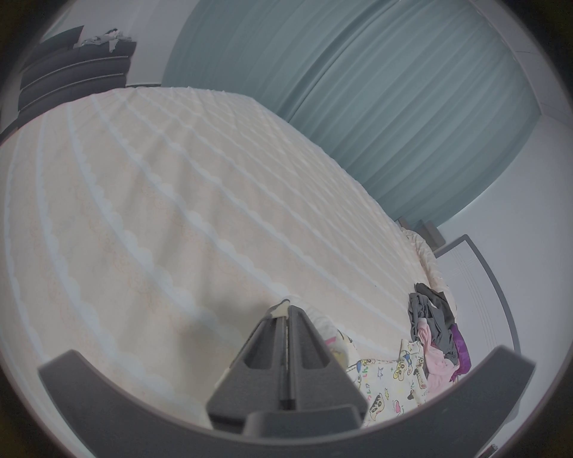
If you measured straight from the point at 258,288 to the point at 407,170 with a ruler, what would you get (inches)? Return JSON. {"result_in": 57.0}
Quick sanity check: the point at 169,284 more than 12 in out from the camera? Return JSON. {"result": false}
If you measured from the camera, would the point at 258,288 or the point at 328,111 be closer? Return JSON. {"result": "point at 258,288"}
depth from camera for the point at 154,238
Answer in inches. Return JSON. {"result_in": 5.2}
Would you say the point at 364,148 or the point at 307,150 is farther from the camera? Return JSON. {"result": "point at 364,148"}
